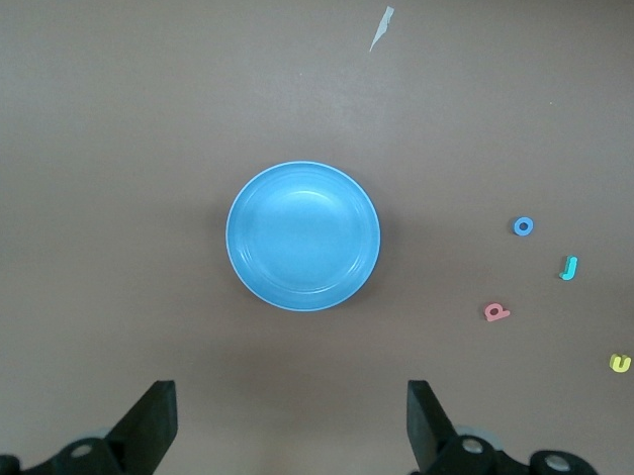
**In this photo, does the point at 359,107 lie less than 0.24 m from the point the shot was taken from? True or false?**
False

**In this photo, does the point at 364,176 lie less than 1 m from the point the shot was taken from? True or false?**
True

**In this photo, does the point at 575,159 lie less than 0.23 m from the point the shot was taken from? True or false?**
False

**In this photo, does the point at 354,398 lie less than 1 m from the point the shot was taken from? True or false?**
True

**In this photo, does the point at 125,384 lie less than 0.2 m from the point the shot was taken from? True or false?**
False

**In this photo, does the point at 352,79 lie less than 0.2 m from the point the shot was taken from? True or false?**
False

